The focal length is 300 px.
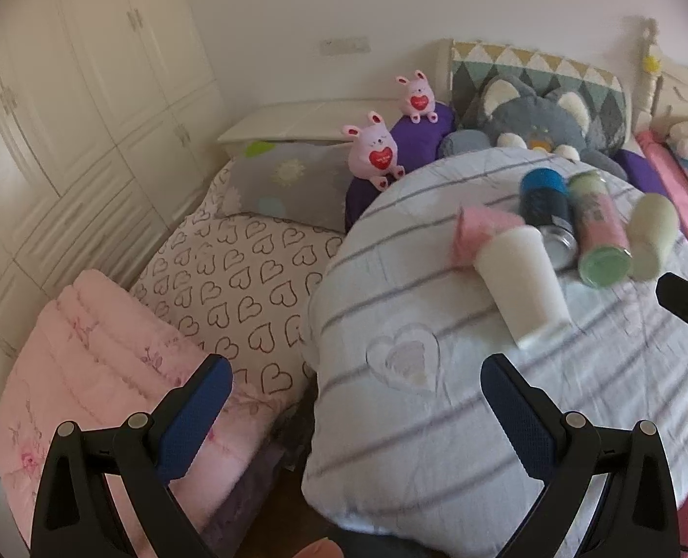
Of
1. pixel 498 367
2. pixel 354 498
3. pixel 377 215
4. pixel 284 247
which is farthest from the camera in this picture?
pixel 284 247

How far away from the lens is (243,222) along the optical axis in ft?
3.59

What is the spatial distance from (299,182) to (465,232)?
2.701ft

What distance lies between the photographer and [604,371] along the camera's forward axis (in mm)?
183

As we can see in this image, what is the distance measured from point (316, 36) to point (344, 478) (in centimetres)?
152.3

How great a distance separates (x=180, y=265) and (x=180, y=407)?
3.700 ft

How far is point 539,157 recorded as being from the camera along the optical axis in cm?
38.0

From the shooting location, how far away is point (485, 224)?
0.24 m

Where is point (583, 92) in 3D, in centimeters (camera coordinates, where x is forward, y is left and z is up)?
(58.7, -76.7, 59.8)

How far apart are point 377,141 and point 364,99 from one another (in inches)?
34.86

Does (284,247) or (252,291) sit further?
(284,247)

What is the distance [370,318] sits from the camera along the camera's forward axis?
0.27 metres

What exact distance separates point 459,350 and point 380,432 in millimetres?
93

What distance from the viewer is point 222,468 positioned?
43.8cm

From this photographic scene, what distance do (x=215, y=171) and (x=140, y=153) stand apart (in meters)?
0.55

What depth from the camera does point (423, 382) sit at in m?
0.22

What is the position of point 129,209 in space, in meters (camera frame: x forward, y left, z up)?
(1.269, 1.142, 0.356)

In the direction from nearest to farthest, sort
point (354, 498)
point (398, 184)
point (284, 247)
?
point (354, 498), point (398, 184), point (284, 247)

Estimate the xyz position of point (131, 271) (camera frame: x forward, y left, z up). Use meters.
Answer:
(1.374, 1.191, 0.032)

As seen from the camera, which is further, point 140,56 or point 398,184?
point 140,56

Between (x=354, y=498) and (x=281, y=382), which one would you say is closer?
(x=354, y=498)

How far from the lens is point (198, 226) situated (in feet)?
3.81

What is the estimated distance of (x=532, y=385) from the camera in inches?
7.85
